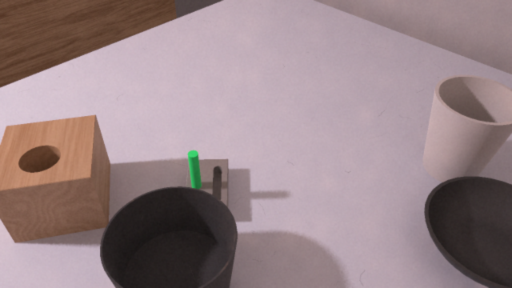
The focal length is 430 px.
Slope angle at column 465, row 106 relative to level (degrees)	82°
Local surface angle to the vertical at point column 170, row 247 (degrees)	90°
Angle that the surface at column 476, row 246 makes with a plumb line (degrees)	90°
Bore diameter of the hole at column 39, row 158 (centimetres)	3 centimetres
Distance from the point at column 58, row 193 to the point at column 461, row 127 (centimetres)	31 centimetres
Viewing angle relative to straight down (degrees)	48°
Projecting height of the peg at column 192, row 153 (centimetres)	4 centimetres
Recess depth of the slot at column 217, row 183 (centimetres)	1 centimetre
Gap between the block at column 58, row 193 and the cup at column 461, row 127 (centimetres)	28 centimetres
